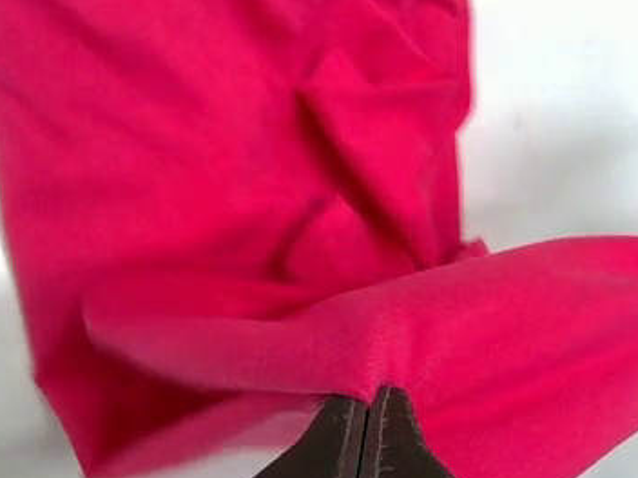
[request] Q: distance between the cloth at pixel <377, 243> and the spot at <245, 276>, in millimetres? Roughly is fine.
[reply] 64
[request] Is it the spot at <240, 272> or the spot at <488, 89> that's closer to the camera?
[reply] spot at <240, 272>
